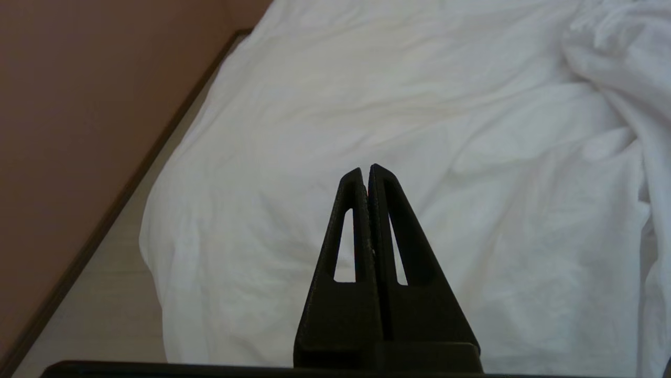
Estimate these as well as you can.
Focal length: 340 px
the pale floor near (99, 310) camera distance: 955 mm
range to the spot at (291, 232): 321 mm
sensor-to-spot at (628, 316) distance: 219 mm
distance between the spot at (628, 316) and the pale floor near (99, 310): 1151 mm
depth reading for the duvet near (398, 130): 316 mm
how much farther the brown wall near (78, 105) is than the spot at (529, 223): 839 mm
